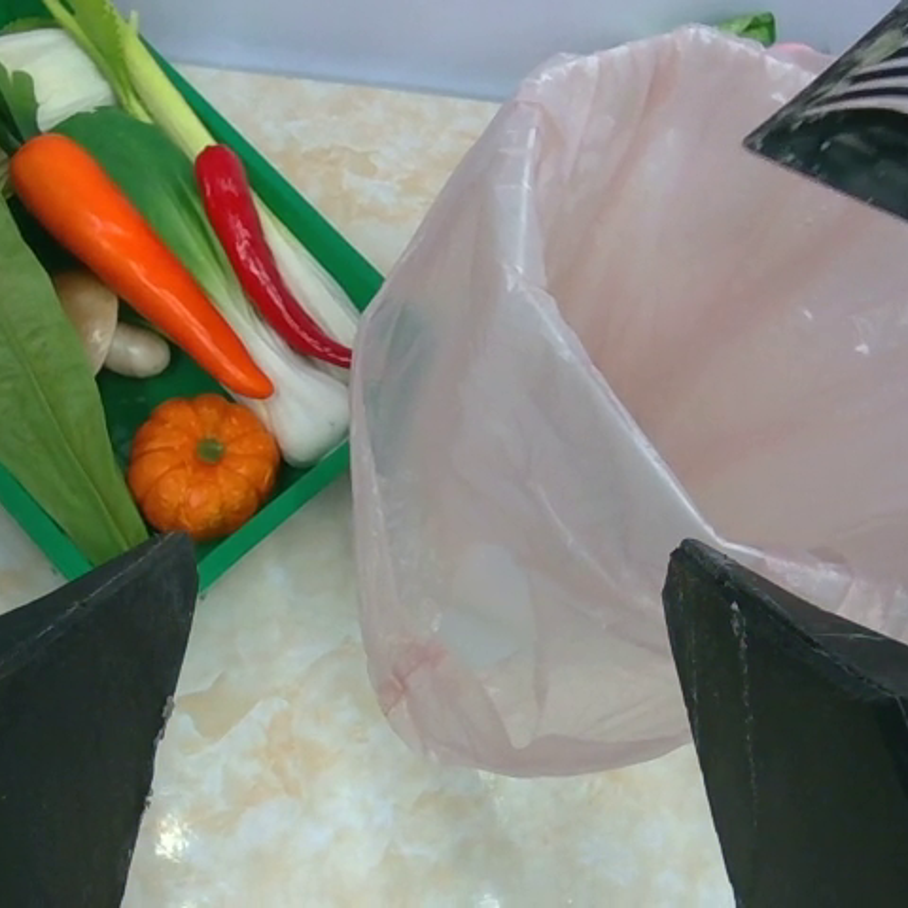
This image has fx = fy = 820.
Suppose the robot picks up the small pumpkin at pixel (205,453), then the carrot at pixel (65,188). Which way does its hand move between the picks, left or right?

left

Relative to the gripper in the camera image, which side does the carrot at pixel (65,188) occupy, left or right?

left

If you faced the camera, which of your ears, right or left, would be farther from the small pumpkin at pixel (205,453)?

left

